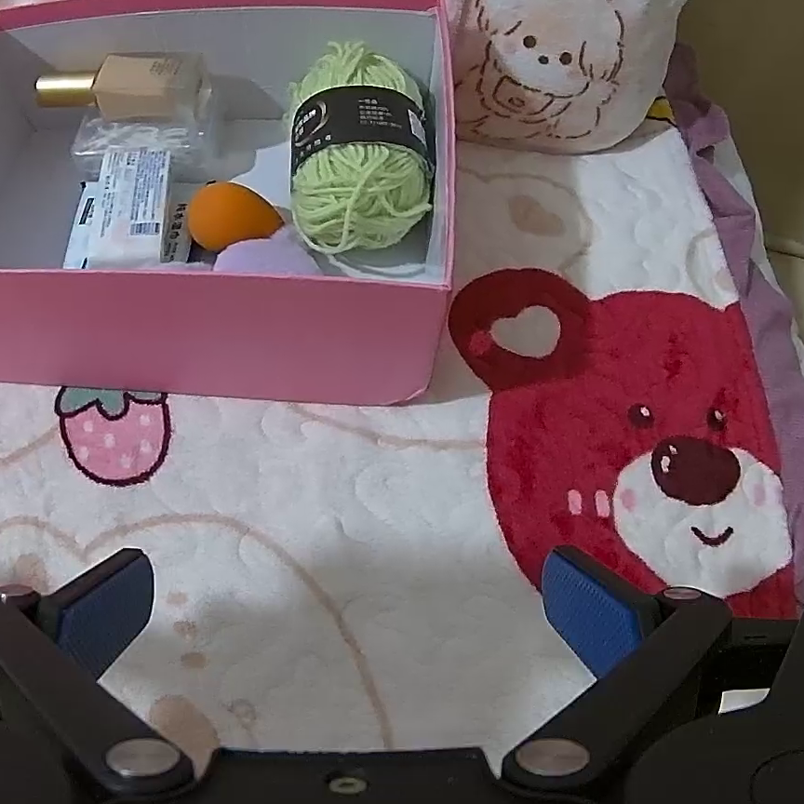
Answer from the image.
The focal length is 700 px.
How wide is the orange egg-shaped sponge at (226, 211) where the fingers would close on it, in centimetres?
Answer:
4.6 centimetres
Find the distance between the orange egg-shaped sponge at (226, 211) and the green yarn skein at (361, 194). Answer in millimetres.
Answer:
81 millimetres
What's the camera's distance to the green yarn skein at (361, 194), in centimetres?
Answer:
32.1 centimetres
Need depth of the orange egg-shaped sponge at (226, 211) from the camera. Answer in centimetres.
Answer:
35.9 centimetres
